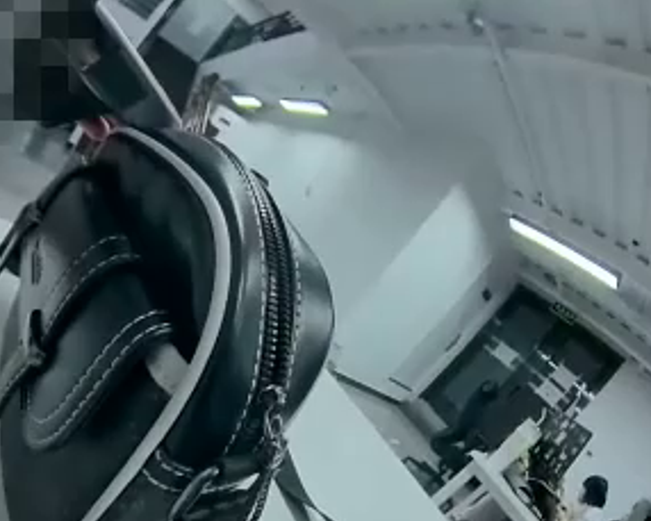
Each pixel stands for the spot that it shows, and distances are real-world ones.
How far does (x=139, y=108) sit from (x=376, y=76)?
13.524 ft

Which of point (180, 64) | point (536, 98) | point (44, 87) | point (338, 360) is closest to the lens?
point (44, 87)

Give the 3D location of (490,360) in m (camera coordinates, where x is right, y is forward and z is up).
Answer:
(2.438, 4.737, -1.338)

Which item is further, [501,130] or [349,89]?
[349,89]

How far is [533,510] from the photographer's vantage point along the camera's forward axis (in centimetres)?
115.7

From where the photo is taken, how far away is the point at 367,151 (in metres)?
4.437

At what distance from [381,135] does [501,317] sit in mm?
3056

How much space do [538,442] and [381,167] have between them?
3.421 m

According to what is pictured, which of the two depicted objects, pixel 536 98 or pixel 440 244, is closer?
pixel 536 98

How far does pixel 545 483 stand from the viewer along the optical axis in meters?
1.155

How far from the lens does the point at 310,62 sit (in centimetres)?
423.4

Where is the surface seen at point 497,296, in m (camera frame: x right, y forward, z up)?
(2.532, 4.954, -0.440)

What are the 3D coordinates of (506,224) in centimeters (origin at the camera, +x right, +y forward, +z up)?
(225.9, 430.0, 52.6)

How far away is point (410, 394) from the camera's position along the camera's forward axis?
16.243ft

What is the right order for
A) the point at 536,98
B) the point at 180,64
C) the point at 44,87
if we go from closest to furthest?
the point at 44,87, the point at 536,98, the point at 180,64

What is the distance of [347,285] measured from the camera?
369.0cm

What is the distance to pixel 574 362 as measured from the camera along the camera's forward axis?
404.5cm

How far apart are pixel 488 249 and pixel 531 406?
6.952 feet

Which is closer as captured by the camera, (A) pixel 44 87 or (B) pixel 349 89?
(A) pixel 44 87

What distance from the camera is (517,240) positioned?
4.446m

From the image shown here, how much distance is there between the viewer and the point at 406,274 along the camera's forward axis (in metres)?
3.744

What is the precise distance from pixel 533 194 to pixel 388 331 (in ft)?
7.146

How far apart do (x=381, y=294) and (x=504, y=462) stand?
8.015ft
